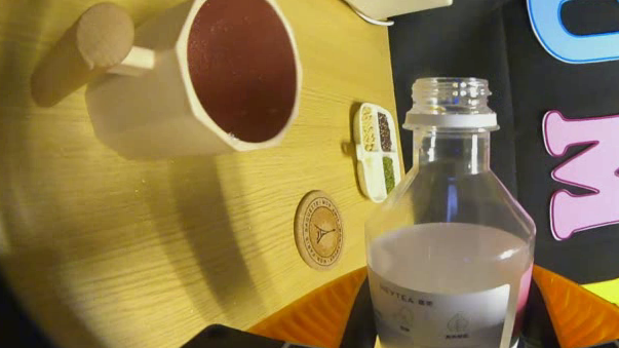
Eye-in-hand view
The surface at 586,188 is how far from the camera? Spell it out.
fifty-seven centimetres
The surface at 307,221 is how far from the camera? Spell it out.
thirty-three centimetres
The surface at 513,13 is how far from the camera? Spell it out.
fifty-six centimetres
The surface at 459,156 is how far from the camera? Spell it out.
ten centimetres
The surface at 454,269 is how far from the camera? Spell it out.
nine centimetres
